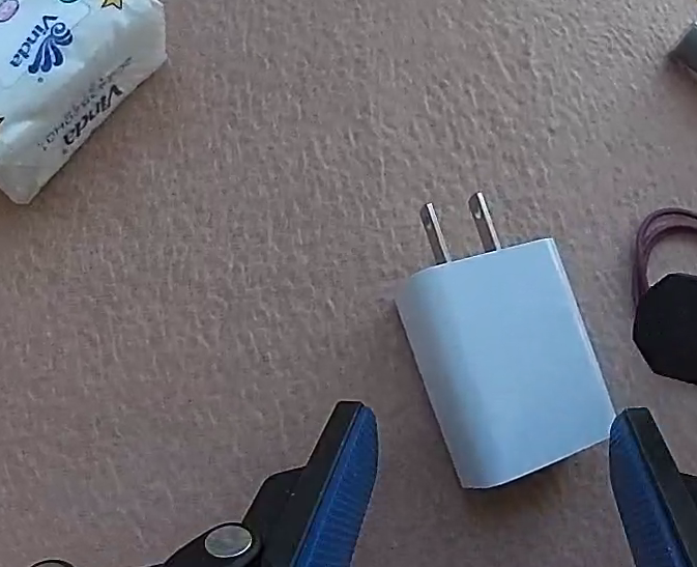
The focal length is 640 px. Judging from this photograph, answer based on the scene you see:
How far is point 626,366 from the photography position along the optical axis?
15.3cm

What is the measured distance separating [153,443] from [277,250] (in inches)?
2.04

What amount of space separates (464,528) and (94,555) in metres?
0.082

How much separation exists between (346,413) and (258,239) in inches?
1.92

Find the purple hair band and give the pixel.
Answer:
[683,242]

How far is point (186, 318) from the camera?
140mm

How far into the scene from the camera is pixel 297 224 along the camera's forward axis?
5.92 inches

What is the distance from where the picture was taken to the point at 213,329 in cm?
14.0

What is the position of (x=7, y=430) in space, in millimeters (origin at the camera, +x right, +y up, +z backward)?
(-78, -32, -126)

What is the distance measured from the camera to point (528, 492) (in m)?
0.139

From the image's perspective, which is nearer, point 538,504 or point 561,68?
point 538,504

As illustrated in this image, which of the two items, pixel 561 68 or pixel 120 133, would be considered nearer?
pixel 120 133

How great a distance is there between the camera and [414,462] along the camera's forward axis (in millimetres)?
138

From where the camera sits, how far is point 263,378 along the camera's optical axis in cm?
13.9

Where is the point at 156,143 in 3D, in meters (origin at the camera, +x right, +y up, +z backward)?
(-0.048, 0.033, -0.150)

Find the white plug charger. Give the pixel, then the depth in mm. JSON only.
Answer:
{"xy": [503, 364], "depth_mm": 127}

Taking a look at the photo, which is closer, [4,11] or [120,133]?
[4,11]

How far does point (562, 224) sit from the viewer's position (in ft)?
0.531

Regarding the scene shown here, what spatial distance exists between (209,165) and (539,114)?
0.303 ft

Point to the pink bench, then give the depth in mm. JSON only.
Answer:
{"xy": [232, 271], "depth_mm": 144}
